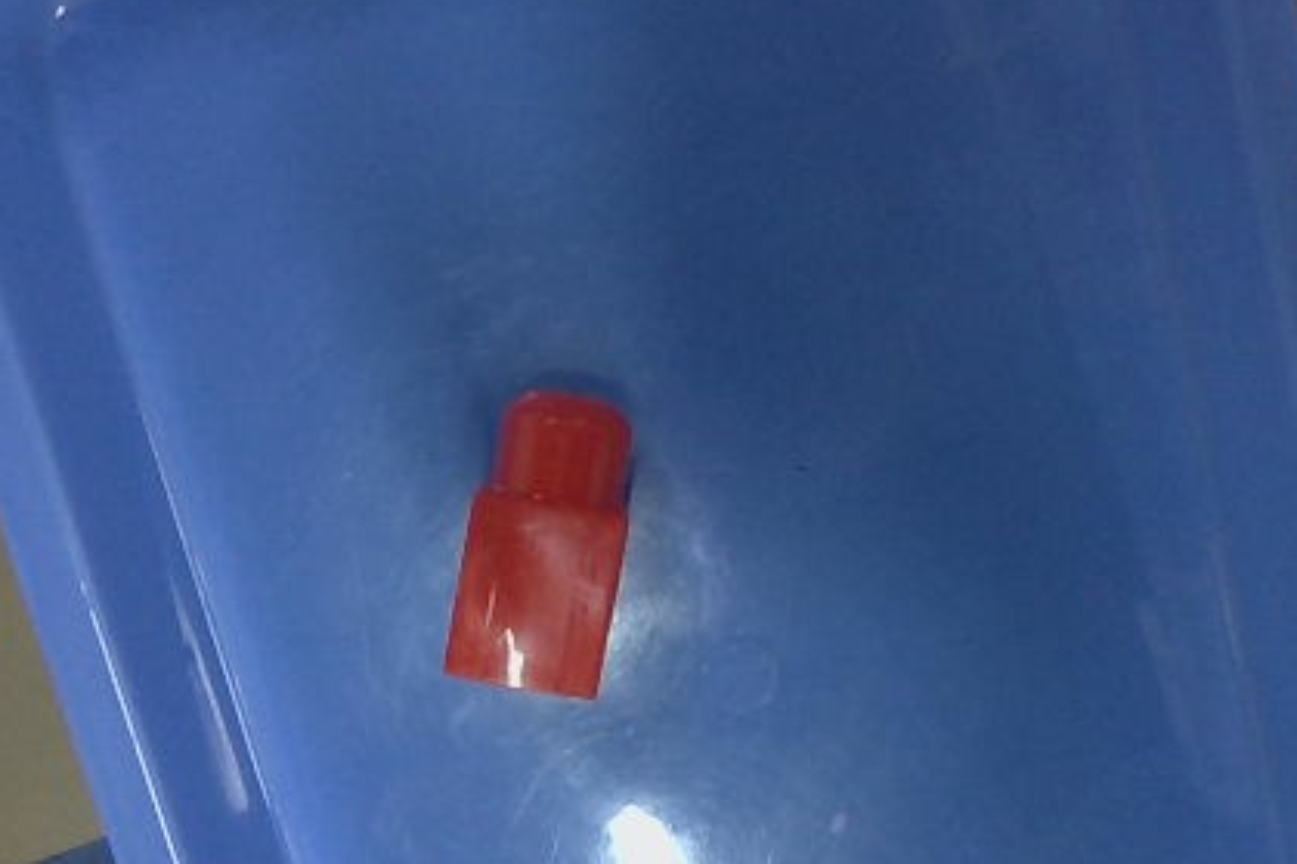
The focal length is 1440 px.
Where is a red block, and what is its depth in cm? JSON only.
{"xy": [540, 555], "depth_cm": 27.8}
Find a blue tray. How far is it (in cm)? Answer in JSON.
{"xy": [116, 428], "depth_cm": 29.5}
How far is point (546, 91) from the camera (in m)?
0.294
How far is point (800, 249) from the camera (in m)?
0.300
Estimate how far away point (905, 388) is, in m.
0.305
